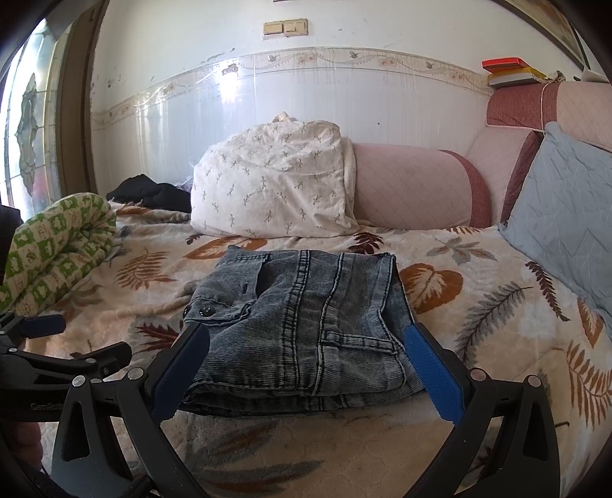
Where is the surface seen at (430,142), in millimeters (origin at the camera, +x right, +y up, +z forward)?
(463, 415, 703)

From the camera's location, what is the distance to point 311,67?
2.067ft

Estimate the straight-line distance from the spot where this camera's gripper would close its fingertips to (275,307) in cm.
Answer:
5.6

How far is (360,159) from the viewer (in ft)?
1.770

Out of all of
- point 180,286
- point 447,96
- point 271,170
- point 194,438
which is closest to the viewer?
point 194,438

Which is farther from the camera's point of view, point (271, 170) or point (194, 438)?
point (271, 170)

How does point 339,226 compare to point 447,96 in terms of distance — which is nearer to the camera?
point 339,226

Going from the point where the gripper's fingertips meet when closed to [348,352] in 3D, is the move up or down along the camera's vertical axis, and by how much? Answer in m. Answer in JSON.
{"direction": "down", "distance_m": 0.035}

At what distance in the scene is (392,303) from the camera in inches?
9.00

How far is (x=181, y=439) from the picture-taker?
12.0 cm

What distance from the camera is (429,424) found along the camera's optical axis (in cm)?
12.9

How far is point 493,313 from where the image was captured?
0.232m

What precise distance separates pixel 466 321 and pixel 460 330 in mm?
21

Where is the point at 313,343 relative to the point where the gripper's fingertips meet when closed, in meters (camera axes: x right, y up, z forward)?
(0.005, -0.028, 0.036)

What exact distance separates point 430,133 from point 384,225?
48.0 centimetres

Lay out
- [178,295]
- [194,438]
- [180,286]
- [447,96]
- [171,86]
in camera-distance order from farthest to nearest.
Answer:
[171,86] > [447,96] > [180,286] > [178,295] > [194,438]

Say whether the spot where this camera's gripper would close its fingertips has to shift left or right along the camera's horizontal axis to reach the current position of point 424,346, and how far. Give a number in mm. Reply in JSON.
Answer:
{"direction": "right", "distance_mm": 48}

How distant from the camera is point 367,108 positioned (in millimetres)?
682

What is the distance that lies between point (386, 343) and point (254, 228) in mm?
360

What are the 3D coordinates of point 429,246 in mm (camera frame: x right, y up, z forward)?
(253, 20, 430)

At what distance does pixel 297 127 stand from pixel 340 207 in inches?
9.60

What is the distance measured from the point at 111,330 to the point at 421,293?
1.389 ft

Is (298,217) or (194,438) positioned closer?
(194,438)

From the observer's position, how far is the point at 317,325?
0.185 meters

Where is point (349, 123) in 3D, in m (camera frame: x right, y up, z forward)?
(0.157, 0.459, 0.713)

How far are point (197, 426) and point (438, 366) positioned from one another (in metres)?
0.176

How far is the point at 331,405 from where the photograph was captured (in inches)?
5.66
